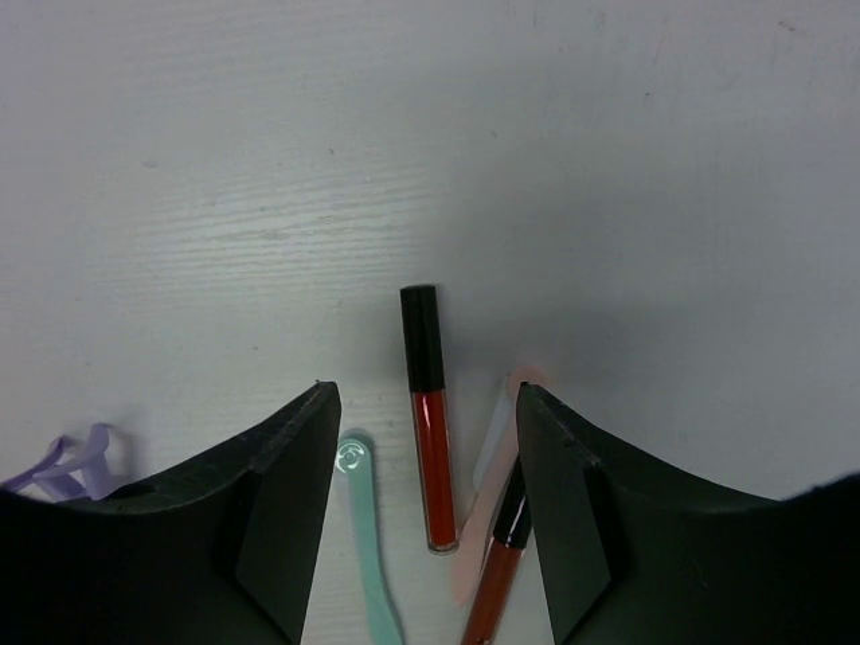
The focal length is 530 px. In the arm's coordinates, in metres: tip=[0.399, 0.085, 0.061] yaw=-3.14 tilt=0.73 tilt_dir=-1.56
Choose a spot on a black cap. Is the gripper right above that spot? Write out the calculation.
Black cap: pixel (422, 339)
Going straight down, the gripper lands at: (428, 363)
Gap right in the picture ≈ -0.003 m
Gap up in the picture ≈ 0.009 m
Picture right, in the arm's axes = (cos(yaw), sin(yaw)) = (cos(-3.14), sin(-3.14)) = (-1.000, -0.002)
Picture up, in the arm's axes = (-sin(yaw), cos(yaw)) = (0.002, -1.000)
Move = gap right · picture right + gap up · picture up = -0.003 · (-1.000, -0.002) + 0.009 · (0.002, -1.000) = (0.003, -0.009) m
Goal = tip + move = (0.399, 0.085) + (0.003, -0.009) = (0.402, 0.076) m
Length of the move = √(0.003² + (-0.009)²) = 0.009 m
Lined up (within 0.02 m)? 0.009 < 0.02, so yes
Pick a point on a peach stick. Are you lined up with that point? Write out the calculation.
Peach stick: pixel (485, 531)
Going straight down, the gripper lands at: (428, 363)
Gap right in the picture ≈ 0.022 m
Gap up in the picture ≈ -0.071 m
Picture right, in the arm's axes = (cos(yaw), sin(yaw)) = (cos(-3.14), sin(-3.14)) = (-1.000, -0.002)
Picture up, in the arm's axes = (-sin(yaw), cos(yaw)) = (0.002, -1.000)
Move = gap right · picture right + gap up · picture up = 0.022 · (-1.000, -0.002) + (-0.071) · (0.002, -1.000) = (-0.022, 0.071) m
Goal = tip + move = (0.399, 0.085) + (-0.022, 0.071) = (0.377, 0.156) m
Length of the move = √((-0.022)² + 0.071²) = 0.074 m
Lined up (within 0.02 m)? 0.074 ≥ 0.02, so no
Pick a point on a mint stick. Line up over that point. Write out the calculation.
Mint stick: pixel (362, 536)
Going straight down, the gripper lands at: (428, 363)
Gap right in the picture ≈ -0.028 m
Gap up in the picture ≈ -0.073 m
Picture right, in the arm's axes = (cos(yaw), sin(yaw)) = (cos(-3.14), sin(-3.14)) = (-1.000, -0.002)
Picture up, in the arm's axes = (-sin(yaw), cos(yaw)) = (0.002, -1.000)
Move = gap right · picture right + gap up · picture up = -0.028 · (-1.000, -0.002) + (-0.073) · (0.002, -1.000) = (0.028, 0.073) m
Goal = tip + move = (0.399, 0.085) + (0.028, 0.073) = (0.427, 0.158) m
Length of the move = √(0.028² + 0.073²) = 0.078 m
Lined up already (within 0.02 m)? 0.078 ≥ 0.02, so no
